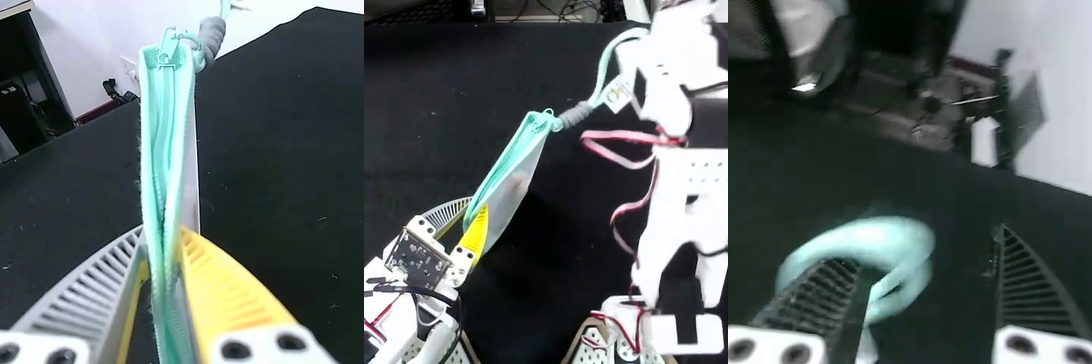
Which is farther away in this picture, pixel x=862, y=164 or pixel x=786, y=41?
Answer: pixel x=786, y=41
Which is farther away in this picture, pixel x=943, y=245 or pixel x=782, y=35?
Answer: pixel x=782, y=35
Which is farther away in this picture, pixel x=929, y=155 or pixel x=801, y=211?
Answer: pixel x=929, y=155
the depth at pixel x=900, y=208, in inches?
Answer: about 16.2in
